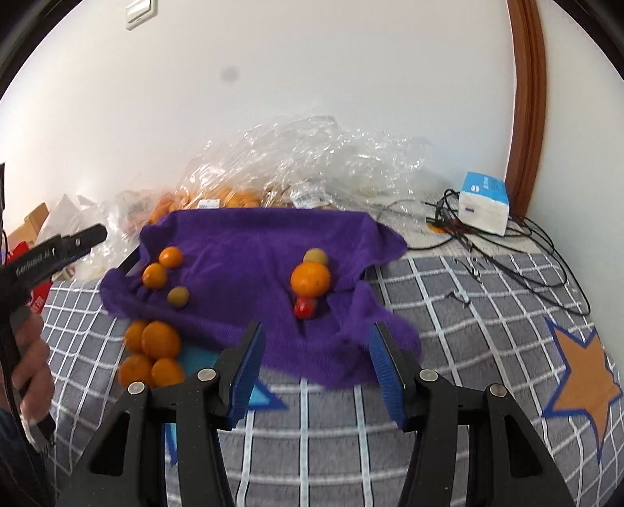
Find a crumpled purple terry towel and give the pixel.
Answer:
(248, 248)

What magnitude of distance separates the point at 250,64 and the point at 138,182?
38.1 centimetres

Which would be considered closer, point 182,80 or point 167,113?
point 182,80

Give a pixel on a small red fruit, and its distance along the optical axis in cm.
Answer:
(304, 308), 21.7 cm

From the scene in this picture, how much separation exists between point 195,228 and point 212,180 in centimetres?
10.4

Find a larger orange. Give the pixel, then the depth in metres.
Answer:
(310,278), 0.234 metres

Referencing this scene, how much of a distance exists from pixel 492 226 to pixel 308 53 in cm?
42.6

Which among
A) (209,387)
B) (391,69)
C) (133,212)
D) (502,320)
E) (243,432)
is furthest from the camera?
(133,212)

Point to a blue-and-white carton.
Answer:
[482, 204]

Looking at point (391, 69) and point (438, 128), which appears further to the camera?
point (438, 128)

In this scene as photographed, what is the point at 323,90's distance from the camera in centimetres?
37.3

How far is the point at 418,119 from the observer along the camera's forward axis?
38.7 cm

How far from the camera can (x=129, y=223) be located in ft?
1.16

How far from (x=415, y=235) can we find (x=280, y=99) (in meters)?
0.33

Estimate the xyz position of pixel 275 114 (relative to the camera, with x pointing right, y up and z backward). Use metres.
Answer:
(-0.068, 0.258, -0.403)

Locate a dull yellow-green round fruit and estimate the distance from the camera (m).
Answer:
(178, 296), 0.237 m

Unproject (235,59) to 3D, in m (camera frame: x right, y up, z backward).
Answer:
(-0.142, 0.359, -0.335)

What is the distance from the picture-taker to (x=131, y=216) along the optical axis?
0.36 metres

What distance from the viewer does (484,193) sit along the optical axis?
313 mm

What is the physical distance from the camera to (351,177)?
39.0 centimetres

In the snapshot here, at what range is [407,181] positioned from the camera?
38.0cm

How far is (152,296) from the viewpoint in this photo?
262 mm
